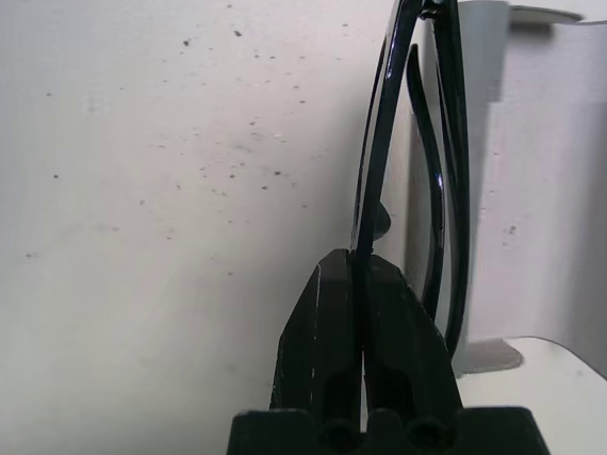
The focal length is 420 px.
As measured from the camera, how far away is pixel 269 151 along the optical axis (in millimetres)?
174

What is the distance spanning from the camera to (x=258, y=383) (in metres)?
0.203

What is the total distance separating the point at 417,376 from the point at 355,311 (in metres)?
0.027

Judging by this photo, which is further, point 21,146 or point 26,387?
point 26,387

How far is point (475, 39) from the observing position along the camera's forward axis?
15.0cm

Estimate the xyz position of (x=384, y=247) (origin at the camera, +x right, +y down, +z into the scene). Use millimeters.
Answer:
(38, 9, 194)

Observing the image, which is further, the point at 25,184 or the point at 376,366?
the point at 25,184

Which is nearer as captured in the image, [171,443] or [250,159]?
[250,159]

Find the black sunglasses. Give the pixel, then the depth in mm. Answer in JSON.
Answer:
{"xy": [378, 137], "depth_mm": 109}

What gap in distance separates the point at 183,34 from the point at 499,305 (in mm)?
191

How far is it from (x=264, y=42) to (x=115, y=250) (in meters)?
0.104

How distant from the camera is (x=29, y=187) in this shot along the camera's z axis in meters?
0.162

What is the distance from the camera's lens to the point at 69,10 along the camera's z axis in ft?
0.489

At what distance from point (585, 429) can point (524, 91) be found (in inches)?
8.21

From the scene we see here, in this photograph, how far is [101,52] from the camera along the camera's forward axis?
154mm

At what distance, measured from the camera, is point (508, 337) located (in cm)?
21.7

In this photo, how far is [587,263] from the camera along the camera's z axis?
189mm

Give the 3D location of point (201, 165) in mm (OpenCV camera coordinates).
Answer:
(-41, -25, 171)
